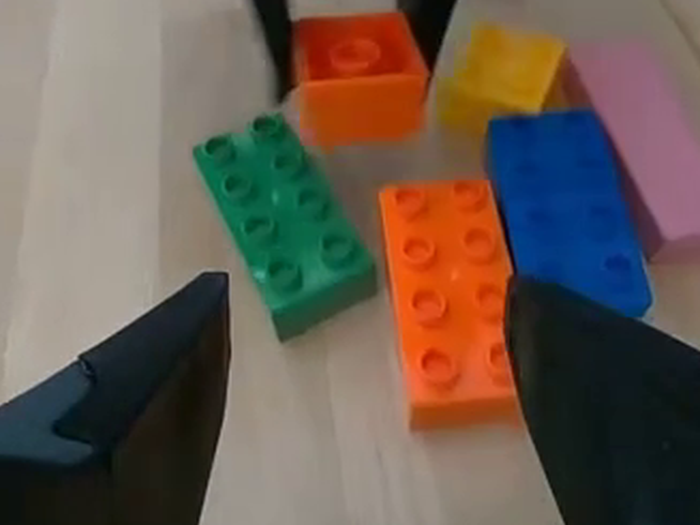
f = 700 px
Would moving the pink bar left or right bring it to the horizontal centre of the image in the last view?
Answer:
left
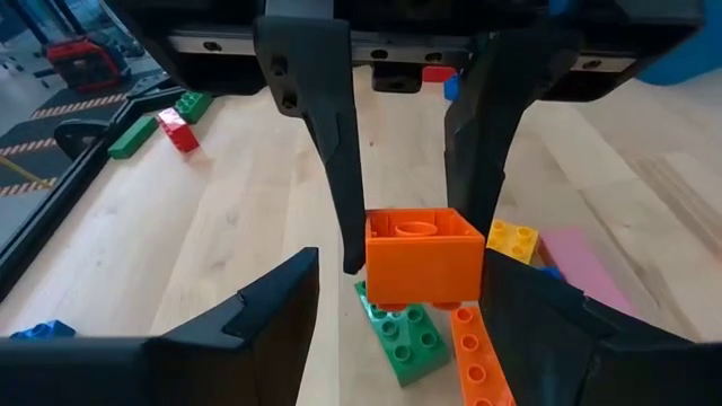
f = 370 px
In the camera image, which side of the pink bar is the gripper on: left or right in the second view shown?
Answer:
left
